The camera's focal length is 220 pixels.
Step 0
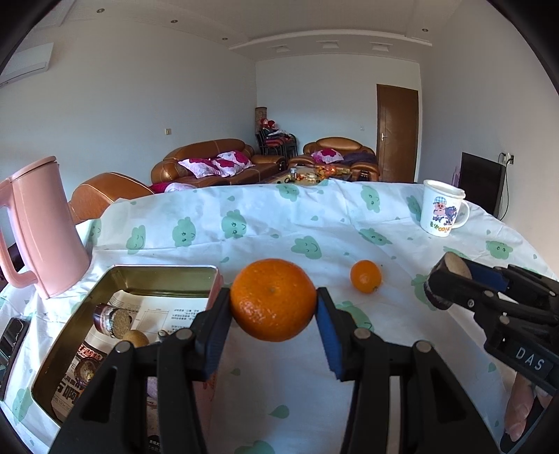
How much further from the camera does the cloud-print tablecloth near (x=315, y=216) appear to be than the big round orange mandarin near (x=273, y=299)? 11.6 in.
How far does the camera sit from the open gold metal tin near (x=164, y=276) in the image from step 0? 8.5 in.
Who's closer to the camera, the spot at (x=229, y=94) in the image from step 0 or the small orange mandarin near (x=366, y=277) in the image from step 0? The small orange mandarin near (x=366, y=277) in the image from step 0.
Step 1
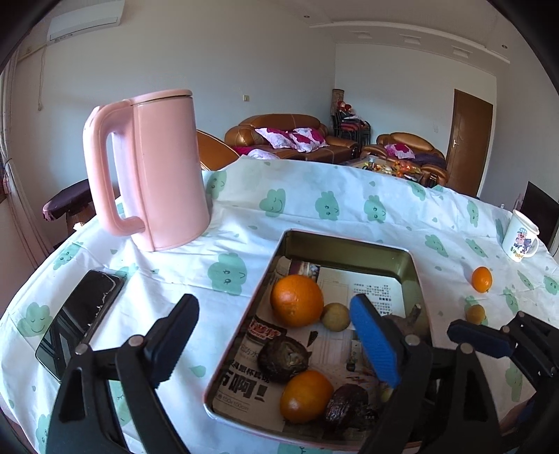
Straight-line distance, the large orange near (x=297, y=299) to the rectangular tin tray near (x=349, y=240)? 3.8 in.
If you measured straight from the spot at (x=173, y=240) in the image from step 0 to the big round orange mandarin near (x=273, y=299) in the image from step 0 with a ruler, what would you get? 12.0 in.
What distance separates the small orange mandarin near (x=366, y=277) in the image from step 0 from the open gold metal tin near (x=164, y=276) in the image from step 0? 8.8 in.
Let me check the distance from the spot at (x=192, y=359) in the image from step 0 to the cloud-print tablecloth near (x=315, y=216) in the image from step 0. 13.9 in.
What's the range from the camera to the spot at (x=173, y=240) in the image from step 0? 13.6 in.
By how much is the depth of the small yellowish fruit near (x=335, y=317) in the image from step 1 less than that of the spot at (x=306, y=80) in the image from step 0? 131.5 in.
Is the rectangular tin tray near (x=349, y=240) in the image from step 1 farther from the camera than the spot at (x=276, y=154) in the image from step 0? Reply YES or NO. NO.
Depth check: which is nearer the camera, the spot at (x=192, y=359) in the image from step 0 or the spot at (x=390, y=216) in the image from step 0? The spot at (x=192, y=359) in the image from step 0.
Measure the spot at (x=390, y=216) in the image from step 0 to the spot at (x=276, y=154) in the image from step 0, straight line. 152.7 in.
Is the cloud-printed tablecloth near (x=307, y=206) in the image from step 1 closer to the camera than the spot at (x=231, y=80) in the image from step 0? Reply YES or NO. YES.
